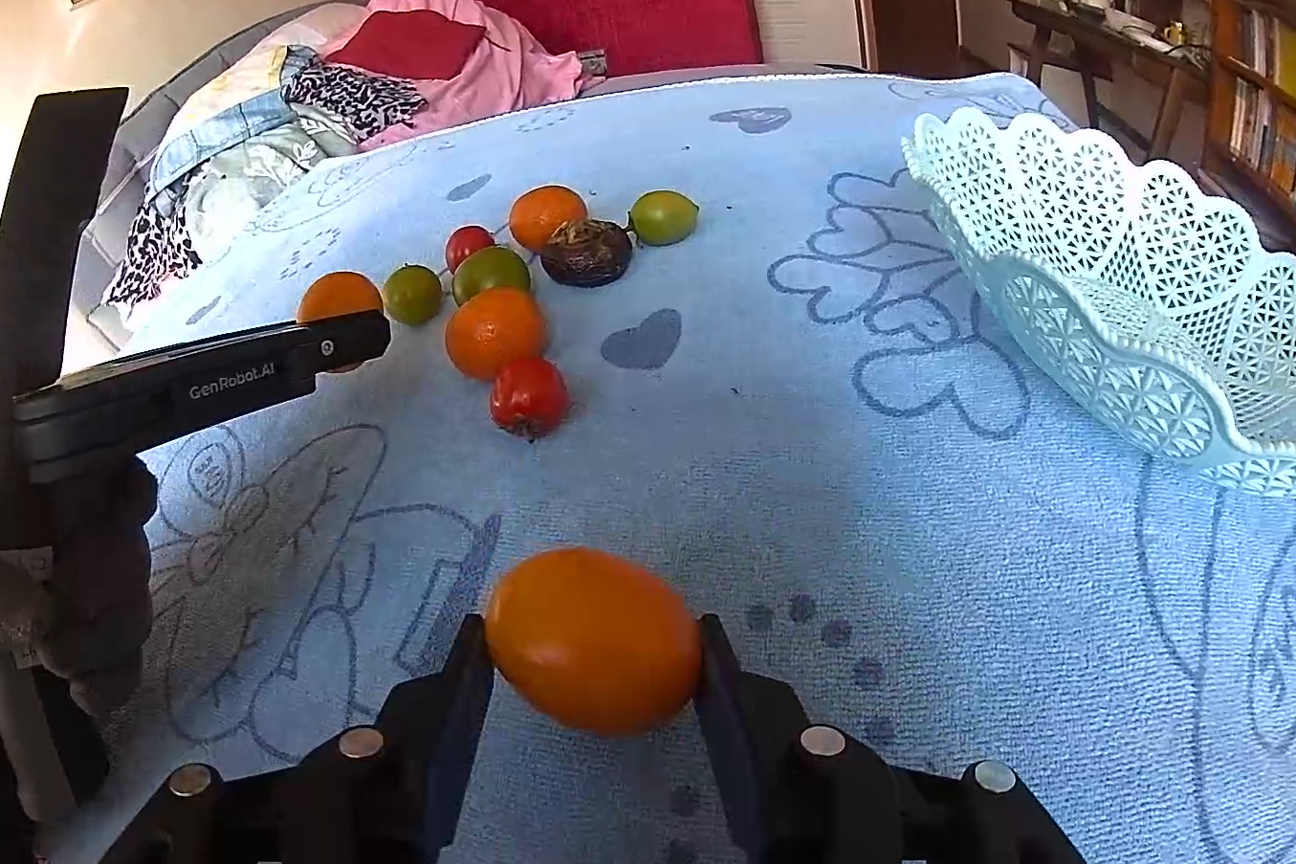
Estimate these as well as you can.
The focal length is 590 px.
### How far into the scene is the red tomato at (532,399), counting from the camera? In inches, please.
7.5 in

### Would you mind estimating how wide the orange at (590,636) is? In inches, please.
1.7 in

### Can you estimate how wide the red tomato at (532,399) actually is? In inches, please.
1.1 in

